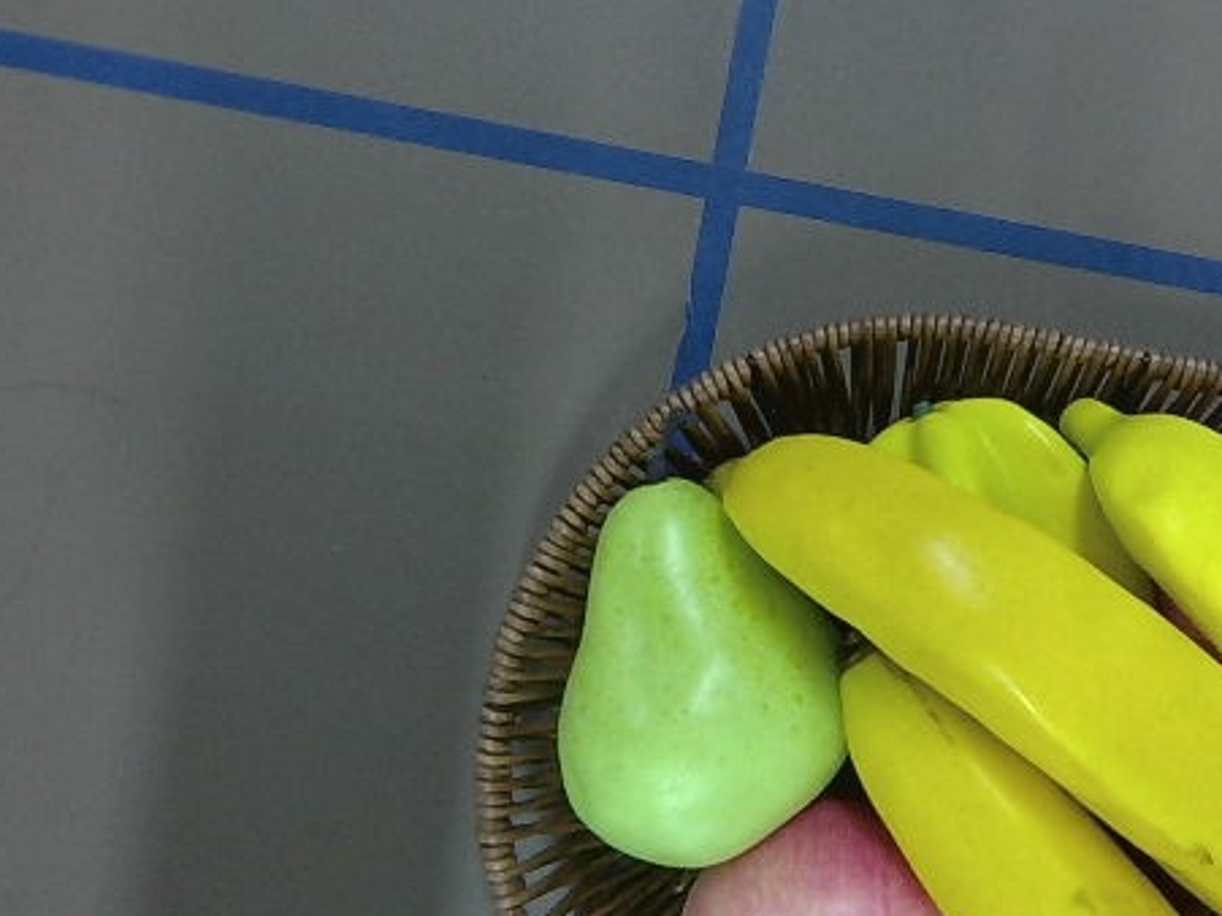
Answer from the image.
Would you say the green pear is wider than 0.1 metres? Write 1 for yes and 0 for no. 0
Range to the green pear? 0.284 metres.
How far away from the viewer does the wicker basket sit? 0.321 metres.
